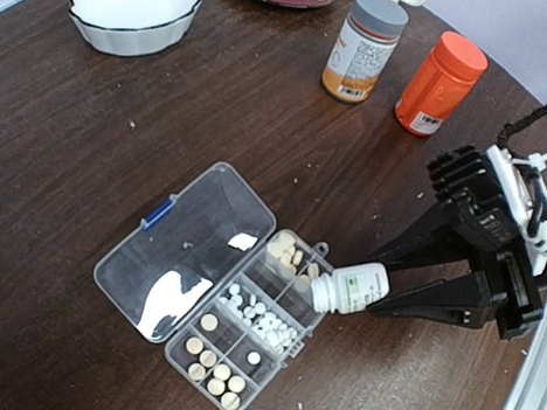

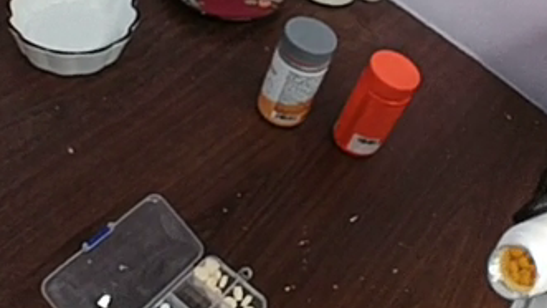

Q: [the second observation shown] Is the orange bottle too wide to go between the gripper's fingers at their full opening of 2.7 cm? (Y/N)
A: Y.
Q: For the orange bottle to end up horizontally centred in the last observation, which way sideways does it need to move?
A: Left.
